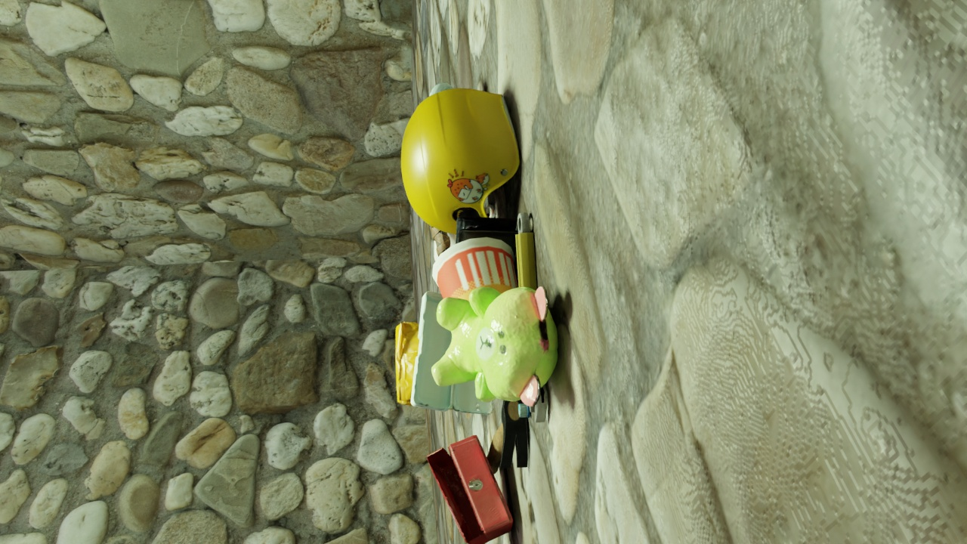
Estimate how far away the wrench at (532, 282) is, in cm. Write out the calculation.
Edge pixels: (531, 214), (534, 416)
Physical size across the line of sight ≈ 26.5 cm
Size in pixels = sqrt((534 - 531)^2 + (416 - 214)^2) = 202 px
Focal length ≈ 690 px
Distance = focal length * physical size / size in pixels = 690 * 26.5 / 202 = 90.5 cm
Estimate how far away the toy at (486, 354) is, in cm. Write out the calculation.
Edge pixels: (433, 364), (556, 363)
Physical size across the line of sight ≈ 15.0 cm
Size in pixels = sqrt((556 - 433)^2 + (364 - 363)^2) = 123 px
Distance = focal length * physical size / size in pixels = 690 * 15.0 / 123 = 84.1 cm
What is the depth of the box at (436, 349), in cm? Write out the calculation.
Edge pixels: (437, 293), (437, 410)
Physical size across the line of sight ≈ 19.4 cm
Size in pixels = 410 - 293 = 117 px
Distance = focal length * physical size / size in pixels = 690 * 19.4 / 117 = 114.4 cm
